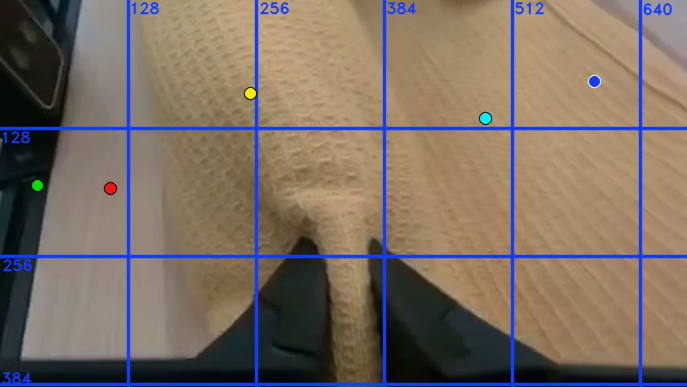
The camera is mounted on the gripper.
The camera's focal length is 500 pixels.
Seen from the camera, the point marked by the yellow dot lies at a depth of 10.4 cm.
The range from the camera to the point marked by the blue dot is 17.3 cm.
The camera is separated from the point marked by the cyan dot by 16.9 cm.
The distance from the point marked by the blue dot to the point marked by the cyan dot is 4.0 cm.
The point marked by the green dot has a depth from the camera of 18.1 cm.
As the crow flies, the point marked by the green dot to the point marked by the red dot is 3.4 cm.
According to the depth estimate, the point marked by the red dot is 17.4 cm from the camera.
